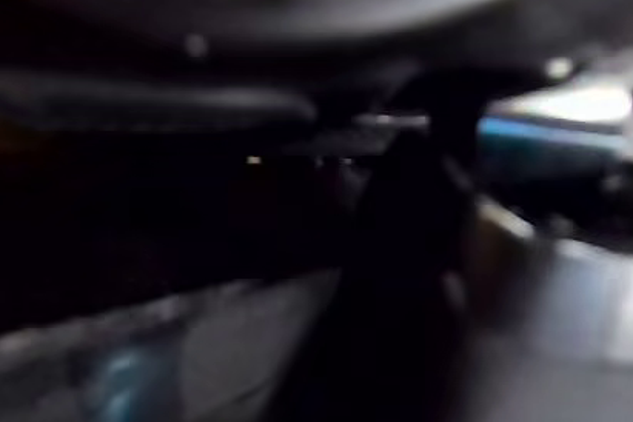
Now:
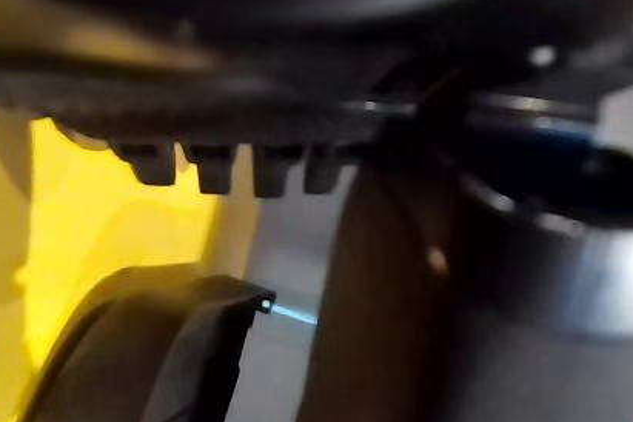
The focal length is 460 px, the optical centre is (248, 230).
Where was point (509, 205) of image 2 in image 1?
on the gripper
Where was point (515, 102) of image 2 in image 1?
moved
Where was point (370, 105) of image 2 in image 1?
on the gripper
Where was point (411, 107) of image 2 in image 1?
on the gripper
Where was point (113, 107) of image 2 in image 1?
on the gripper
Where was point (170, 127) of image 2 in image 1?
on the gripper
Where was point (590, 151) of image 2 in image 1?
on the gripper
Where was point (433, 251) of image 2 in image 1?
on the gripper
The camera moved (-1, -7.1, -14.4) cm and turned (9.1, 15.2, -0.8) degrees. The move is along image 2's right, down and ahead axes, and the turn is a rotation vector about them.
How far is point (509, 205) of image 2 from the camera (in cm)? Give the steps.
Match in image 1: it moves with the camera, so can't triangulate
Depth ≈ 4.4 cm
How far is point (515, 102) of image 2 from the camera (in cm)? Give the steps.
Match in image 1: it moved, so can't triangulate
Depth ≈ 5.1 cm
